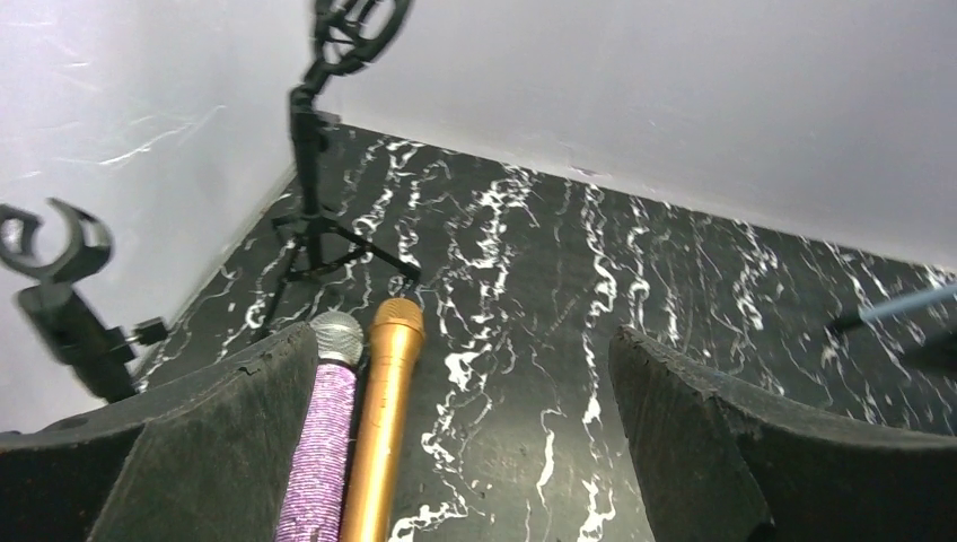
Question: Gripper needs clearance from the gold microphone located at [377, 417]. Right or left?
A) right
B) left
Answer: A

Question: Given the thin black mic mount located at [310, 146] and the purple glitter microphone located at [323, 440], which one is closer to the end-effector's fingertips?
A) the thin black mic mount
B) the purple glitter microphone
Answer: B

